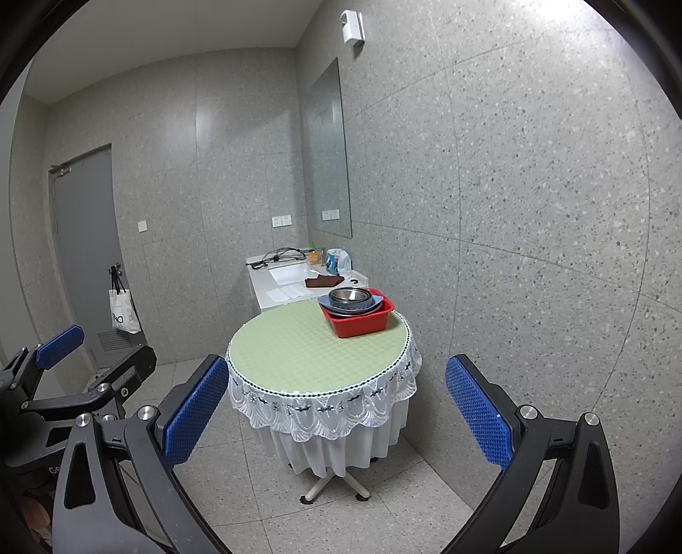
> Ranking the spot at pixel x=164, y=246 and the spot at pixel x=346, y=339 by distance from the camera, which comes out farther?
spot at pixel x=164, y=246
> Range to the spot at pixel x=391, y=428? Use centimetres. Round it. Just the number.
75
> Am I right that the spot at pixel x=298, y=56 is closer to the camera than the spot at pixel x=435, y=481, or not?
no
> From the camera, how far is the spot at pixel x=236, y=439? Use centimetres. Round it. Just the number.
138
